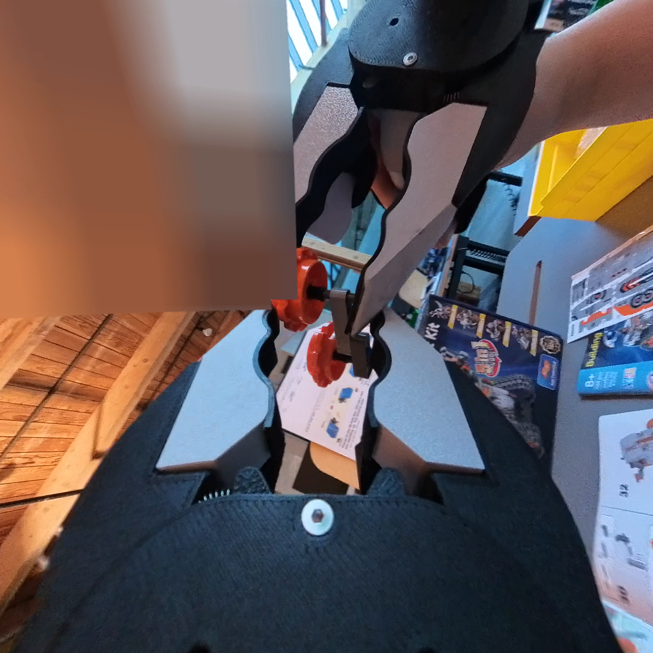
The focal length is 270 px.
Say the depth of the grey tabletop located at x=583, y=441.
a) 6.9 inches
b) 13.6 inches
b)
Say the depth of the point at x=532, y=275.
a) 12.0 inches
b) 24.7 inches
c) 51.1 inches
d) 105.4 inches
b)
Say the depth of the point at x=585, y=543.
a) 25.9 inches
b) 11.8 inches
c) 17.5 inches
b)
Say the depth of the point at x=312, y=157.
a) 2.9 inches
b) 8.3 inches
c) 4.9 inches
c)
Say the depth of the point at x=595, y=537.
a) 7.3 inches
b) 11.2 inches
b)
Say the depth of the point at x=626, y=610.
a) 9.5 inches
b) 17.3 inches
a)
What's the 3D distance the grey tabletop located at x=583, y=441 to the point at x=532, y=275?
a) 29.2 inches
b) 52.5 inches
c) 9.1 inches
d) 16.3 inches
d)
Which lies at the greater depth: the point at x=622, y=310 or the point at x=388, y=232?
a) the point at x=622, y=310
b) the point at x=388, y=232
a)
